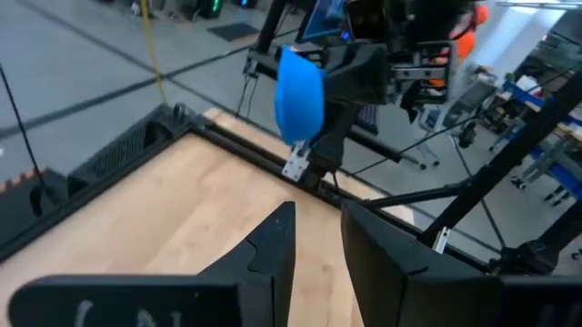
Input: what's the gap in depth from the surface at (x=437, y=66) to the surface at (x=105, y=204)
Measure in centimetres. No need to be exact.
Output: I'd say 27 cm.
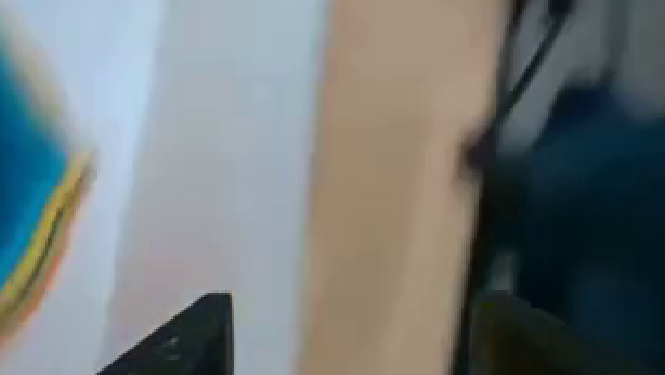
Input: what's the gap in depth from the surface at (x=33, y=187) to the surface at (x=306, y=191)
Measure in centimetres. No need to be exact.
Output: I'd say 15 cm.
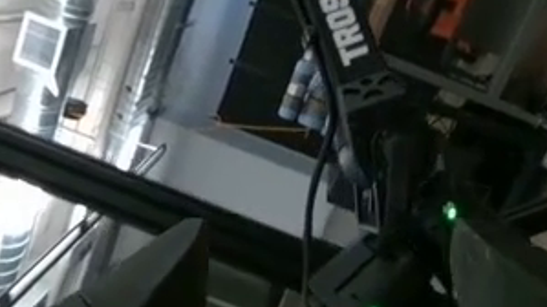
Input: what's the gap in depth from the surface at (x=370, y=169) to the surface at (x=66, y=278)
Measure in centimetres. No need to be exact.
Output: I'd say 447 cm.
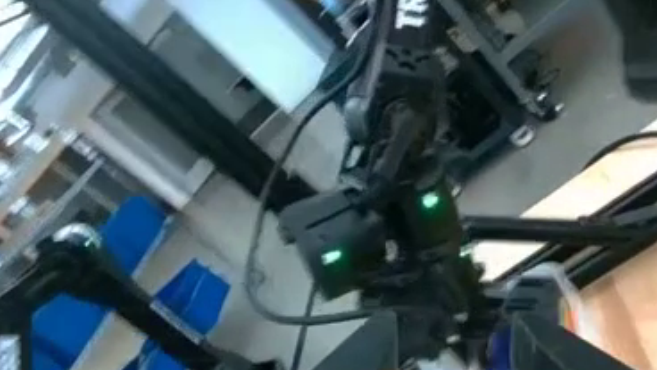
Input: what's the gap in depth from the surface at (x=395, y=217) to the surface at (x=284, y=92)
Measure in centimetres. No need to be exact.
Output: I'd say 494 cm.
